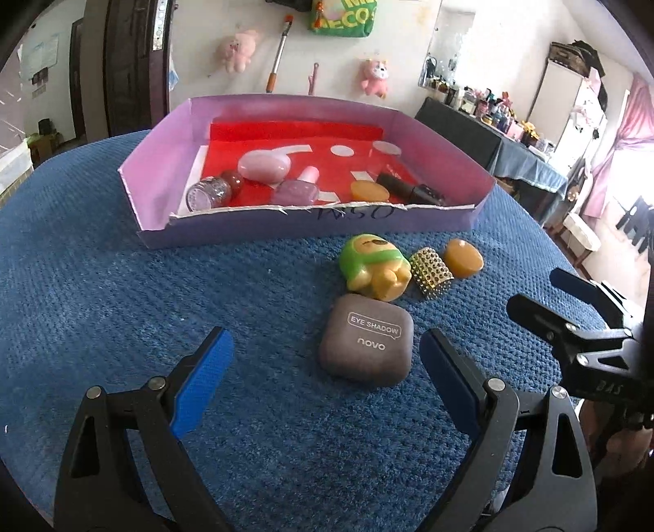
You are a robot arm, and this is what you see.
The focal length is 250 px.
the grey-brown eye shadow case at pixel x=366, y=344 distance from viewpoint: 4.7 inches
the amber puck at pixel x=464, y=258 camera range: 7.4 inches
more distant: the pink oval case at pixel x=264, y=166 or the gold studded cylinder at pixel x=431, y=272: The pink oval case
distance from camera to the purple box at pixel x=286, y=229: 6.8 inches
pixel x=463, y=231 distance from viewpoint: 9.7 inches
distance from the pink oval case at pixel x=264, y=166 to the amber puck at pixel x=464, y=258: 7.8 inches
pixel x=294, y=183 or pixel x=166, y=343 farther away: Pixel x=294, y=183
pixel x=120, y=258 rearward offset from pixel x=291, y=409: 1.5 inches
